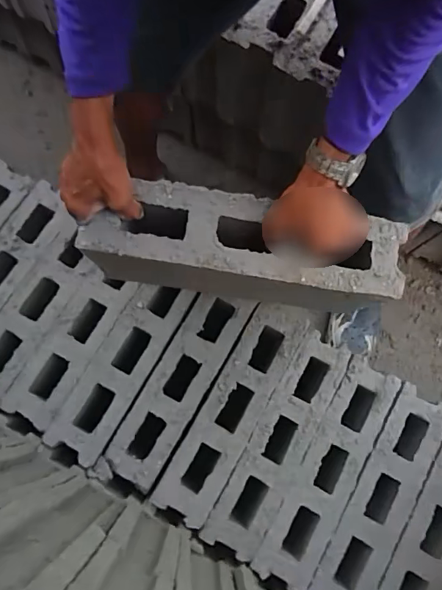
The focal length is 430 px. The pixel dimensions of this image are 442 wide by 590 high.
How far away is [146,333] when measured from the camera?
770 mm

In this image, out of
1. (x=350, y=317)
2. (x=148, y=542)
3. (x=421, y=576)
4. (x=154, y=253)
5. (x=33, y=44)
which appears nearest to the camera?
(x=154, y=253)

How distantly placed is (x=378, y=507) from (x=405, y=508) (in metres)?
0.046

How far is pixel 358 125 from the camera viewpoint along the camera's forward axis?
0.399 m

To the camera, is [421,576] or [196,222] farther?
[421,576]

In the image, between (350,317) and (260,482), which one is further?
(350,317)

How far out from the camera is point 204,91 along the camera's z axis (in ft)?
2.638

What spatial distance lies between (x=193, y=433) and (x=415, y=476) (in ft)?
1.295

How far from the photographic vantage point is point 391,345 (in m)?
1.012

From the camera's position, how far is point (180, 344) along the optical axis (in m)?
0.768

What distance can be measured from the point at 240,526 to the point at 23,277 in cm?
58.5

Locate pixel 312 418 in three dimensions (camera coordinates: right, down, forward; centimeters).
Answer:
(16.0, 21.6, 74.8)

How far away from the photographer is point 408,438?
0.757 metres

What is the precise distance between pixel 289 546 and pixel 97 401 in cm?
40.1

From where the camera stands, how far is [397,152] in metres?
0.519

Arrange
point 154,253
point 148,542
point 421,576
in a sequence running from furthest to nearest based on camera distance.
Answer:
point 421,576 → point 148,542 → point 154,253

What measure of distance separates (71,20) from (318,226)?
31.8cm

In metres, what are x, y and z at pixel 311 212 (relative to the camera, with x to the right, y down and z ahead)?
(0.099, -0.089, 0.464)

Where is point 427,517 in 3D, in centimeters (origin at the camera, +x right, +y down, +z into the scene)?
(35.3, 37.9, 73.0)

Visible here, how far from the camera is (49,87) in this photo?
1.148m

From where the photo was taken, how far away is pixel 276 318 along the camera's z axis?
778mm

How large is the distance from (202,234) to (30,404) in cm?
46.0

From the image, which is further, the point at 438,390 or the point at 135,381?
the point at 438,390
